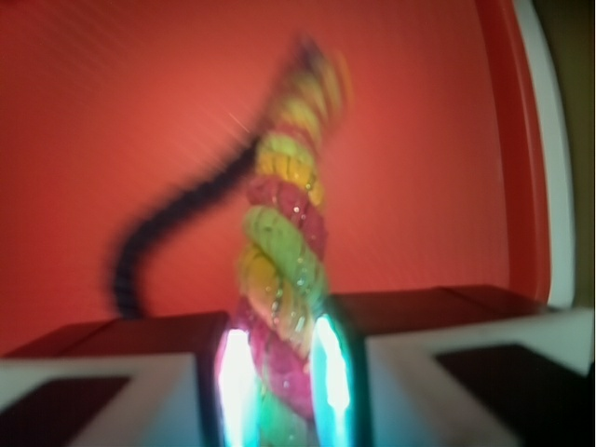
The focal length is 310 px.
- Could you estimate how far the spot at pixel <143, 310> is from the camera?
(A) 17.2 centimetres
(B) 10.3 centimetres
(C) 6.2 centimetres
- (A) 17.2 centimetres
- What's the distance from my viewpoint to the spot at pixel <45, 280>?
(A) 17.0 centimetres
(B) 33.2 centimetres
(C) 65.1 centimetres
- (A) 17.0 centimetres
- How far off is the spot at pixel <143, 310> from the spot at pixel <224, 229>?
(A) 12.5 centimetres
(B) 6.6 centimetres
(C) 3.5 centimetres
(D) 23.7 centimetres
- (B) 6.6 centimetres
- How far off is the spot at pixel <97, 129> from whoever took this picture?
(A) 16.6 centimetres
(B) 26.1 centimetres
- (A) 16.6 centimetres
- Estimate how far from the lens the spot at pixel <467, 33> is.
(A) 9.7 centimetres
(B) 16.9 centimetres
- (B) 16.9 centimetres
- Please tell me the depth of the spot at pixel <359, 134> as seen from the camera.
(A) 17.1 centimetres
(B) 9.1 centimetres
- (A) 17.1 centimetres
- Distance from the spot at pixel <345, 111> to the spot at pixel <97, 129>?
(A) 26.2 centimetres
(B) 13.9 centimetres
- (B) 13.9 centimetres
